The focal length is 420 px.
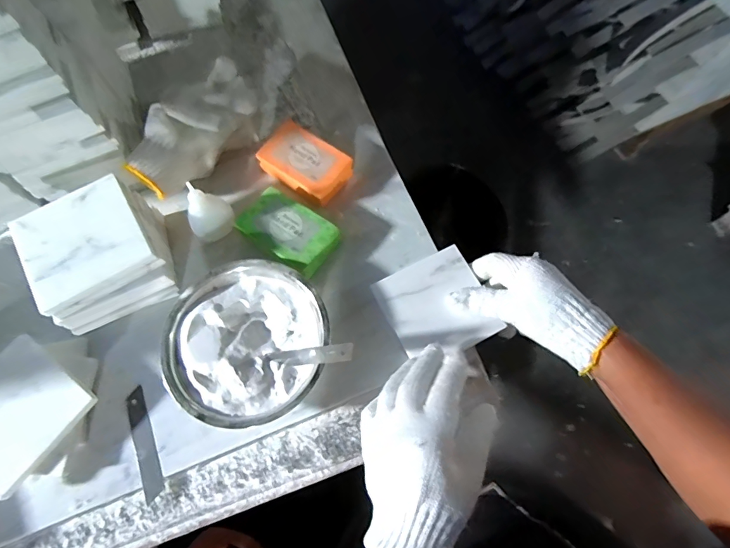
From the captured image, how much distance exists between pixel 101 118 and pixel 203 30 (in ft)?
0.824

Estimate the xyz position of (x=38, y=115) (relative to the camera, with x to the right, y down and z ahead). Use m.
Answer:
(-0.269, -0.130, 0.345)

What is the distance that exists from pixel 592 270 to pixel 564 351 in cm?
109.0

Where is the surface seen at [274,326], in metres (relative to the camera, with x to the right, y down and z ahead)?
(-0.089, 0.052, 0.409)

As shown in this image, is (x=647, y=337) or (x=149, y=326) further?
(x=647, y=337)

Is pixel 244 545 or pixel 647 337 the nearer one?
pixel 244 545

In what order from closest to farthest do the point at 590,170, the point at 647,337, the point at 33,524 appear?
1. the point at 33,524
2. the point at 647,337
3. the point at 590,170

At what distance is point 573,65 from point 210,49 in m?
1.102

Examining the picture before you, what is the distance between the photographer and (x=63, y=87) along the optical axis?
338 millimetres

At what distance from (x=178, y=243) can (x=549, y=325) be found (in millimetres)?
393

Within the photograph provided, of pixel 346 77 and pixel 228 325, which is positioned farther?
pixel 346 77

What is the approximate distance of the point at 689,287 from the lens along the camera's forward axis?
1339mm

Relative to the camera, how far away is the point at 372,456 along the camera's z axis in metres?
0.338

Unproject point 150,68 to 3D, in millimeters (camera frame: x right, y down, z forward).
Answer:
(-281, -269, 547)

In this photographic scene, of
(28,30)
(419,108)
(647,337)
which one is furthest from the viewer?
(419,108)

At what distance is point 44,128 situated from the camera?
359 mm

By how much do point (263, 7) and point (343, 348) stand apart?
50.8 centimetres

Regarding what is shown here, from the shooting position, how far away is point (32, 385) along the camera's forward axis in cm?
37.3

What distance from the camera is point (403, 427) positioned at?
32.0 centimetres

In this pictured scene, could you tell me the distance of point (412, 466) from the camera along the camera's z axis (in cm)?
30.4

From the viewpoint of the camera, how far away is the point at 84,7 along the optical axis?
17.23 inches

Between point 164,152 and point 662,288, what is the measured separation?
147.0 centimetres

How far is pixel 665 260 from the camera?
1.378 meters
